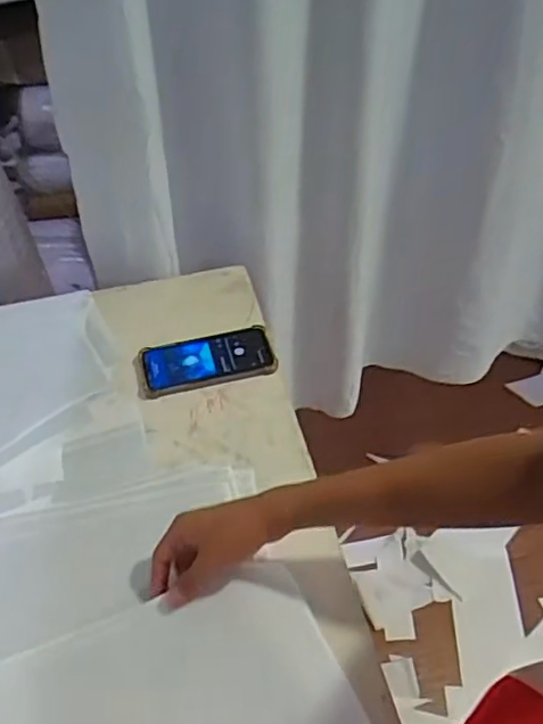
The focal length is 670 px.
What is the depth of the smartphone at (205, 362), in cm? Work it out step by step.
Edges: (137, 375), (271, 348)
Actual size across the view: about 17.1 cm
Size in pixels = sqrt((271 - 137)^2 + (375 - 348)^2) = 137 px
Depth = focal length * actual size / size in pixels = 670 * 17.1 / 137 = 83.6 cm
